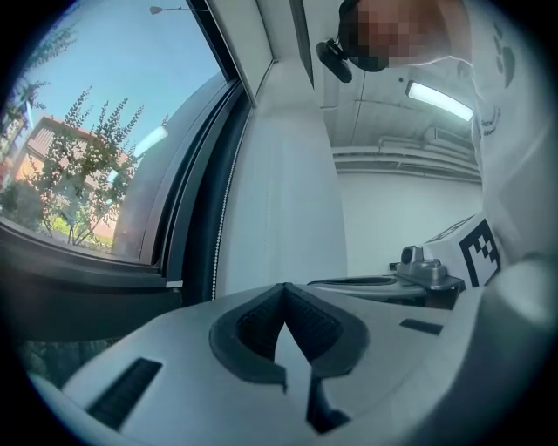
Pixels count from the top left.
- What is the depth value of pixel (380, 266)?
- 54.0 inches
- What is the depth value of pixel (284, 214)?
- 9.2 inches
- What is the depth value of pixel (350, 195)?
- 70.7 inches
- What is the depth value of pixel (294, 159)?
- 10.5 inches
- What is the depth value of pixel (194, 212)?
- 9.1 inches
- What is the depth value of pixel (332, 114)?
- 54.3 inches
